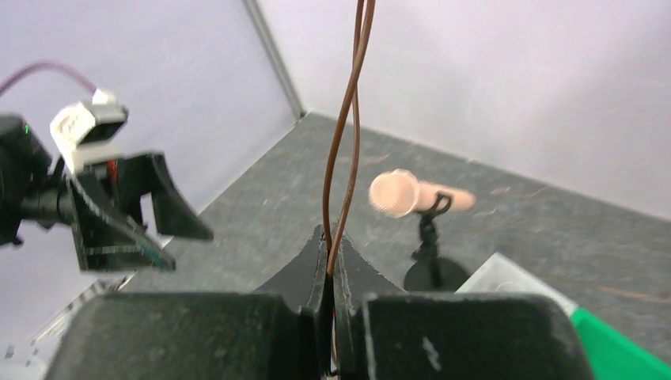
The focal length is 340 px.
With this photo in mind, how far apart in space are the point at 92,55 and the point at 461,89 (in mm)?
735

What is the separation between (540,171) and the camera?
2.155 feet

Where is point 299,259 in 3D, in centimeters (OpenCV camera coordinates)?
(-1.0, 2.1, 10.2)

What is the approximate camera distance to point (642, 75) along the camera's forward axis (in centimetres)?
44.5

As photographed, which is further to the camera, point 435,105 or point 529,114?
point 435,105

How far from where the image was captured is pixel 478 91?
626 millimetres

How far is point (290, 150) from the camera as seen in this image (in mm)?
964

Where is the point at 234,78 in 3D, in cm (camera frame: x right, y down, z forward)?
(-26.7, -30.1, 91.8)

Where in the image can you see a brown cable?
(348, 142)

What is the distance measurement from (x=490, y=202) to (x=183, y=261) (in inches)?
27.21

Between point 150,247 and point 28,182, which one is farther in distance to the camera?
point 28,182

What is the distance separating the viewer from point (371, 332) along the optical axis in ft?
0.11

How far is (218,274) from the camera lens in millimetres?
747

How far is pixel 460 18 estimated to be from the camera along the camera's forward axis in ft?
1.82

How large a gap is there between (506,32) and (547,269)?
1.254 feet

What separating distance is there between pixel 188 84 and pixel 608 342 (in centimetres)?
92.5

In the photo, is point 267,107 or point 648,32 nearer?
point 648,32

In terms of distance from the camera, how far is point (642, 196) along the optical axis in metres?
0.56
